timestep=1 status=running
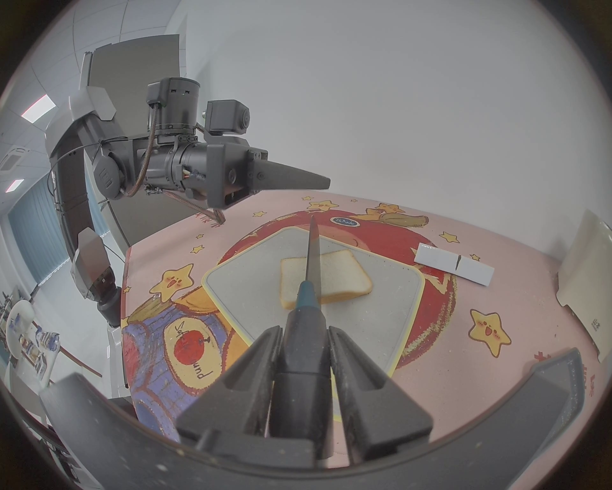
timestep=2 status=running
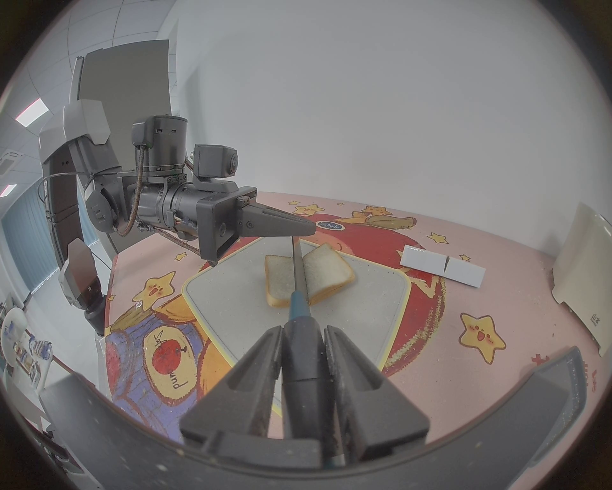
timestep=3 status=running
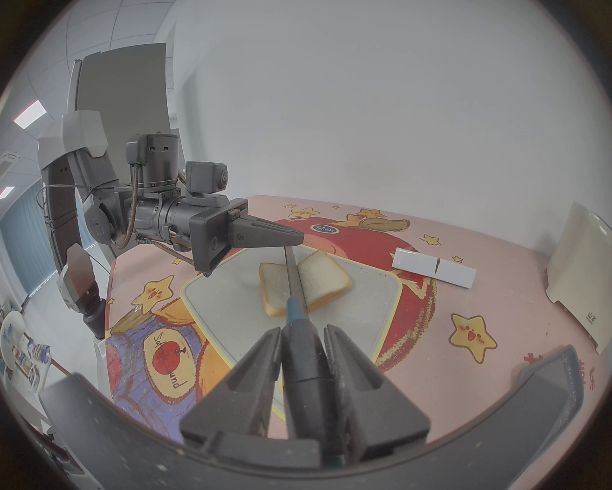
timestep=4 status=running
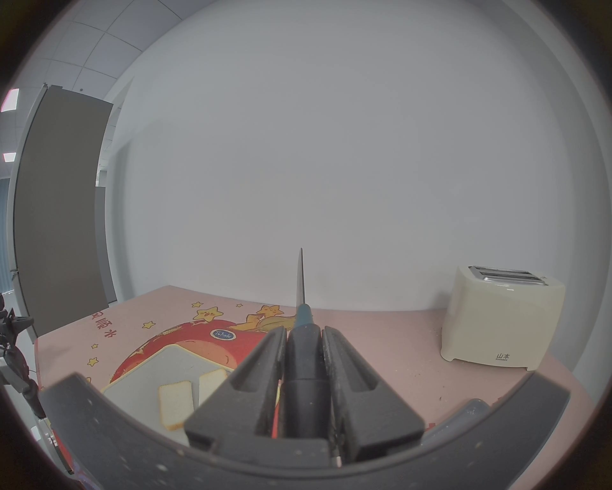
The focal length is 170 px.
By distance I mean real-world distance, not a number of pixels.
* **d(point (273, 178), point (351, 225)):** 0.248 m.
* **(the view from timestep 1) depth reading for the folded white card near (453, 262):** 0.176 m.
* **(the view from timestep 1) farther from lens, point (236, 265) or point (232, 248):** Point (232, 248).
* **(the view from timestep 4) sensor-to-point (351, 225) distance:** 0.407 m.
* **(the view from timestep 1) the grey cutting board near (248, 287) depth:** 0.202 m.
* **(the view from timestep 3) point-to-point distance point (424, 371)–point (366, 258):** 0.171 m.
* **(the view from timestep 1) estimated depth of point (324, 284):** 0.182 m.
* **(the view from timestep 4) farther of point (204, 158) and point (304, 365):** Point (204, 158).
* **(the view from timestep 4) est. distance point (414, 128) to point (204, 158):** 0.656 m.
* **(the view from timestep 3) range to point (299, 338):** 0.077 m.
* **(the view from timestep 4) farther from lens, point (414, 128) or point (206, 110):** Point (206, 110).
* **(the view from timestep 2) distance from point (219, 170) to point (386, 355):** 0.215 m.
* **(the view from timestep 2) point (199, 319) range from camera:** 0.159 m.
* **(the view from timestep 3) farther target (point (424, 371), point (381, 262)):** Point (381, 262).
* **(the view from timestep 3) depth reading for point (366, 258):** 0.247 m.
